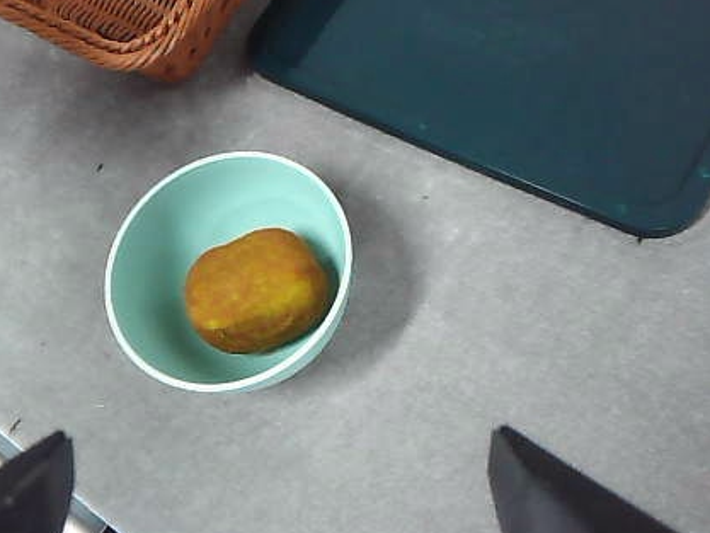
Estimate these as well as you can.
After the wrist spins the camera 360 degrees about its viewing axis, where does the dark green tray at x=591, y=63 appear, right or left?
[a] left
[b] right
b
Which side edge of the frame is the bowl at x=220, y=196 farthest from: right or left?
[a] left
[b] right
b
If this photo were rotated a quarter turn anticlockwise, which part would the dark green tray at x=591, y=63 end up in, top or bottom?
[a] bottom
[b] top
b
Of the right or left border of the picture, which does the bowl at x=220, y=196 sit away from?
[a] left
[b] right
b
